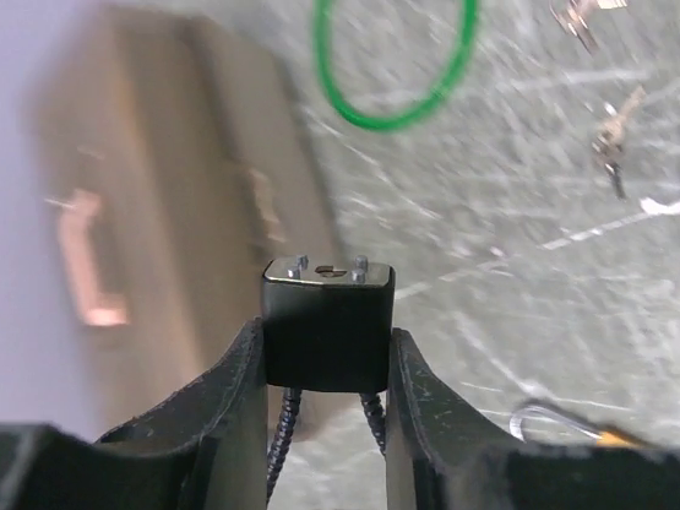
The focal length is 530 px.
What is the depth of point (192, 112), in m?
0.485
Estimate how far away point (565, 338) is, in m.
0.437
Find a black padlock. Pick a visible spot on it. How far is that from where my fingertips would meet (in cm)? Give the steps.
Where the fingertips would meet: pixel (338, 340), depth: about 14.9 cm
Black padlock: pixel (327, 299), depth: about 13.0 cm
Forward = object depth - fingertip depth = 13.0 - 14.9 = -1.9 cm
Right of the fingertips: about -0.2 cm
Down from the fingertips: about -1.2 cm
Total distance = sqrt(forward^2 + right^2 + down^2) = sqrt((-1.9)^2 + (-0.2)^2 + (-1.2)^2) = 2.3 cm
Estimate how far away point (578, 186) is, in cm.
41.9
